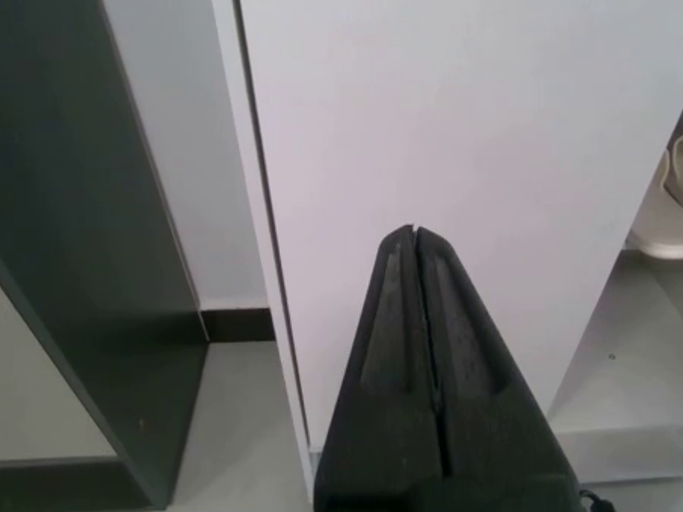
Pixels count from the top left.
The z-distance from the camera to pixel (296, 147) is 11 inches.
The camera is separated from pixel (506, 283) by 14 inches.
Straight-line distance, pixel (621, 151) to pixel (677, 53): 2 inches.
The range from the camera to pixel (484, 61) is 10 inches.
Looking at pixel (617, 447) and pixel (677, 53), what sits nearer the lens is pixel (677, 53).
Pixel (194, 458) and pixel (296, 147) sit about 19 inches from each other.
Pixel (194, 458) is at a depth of 24 inches.
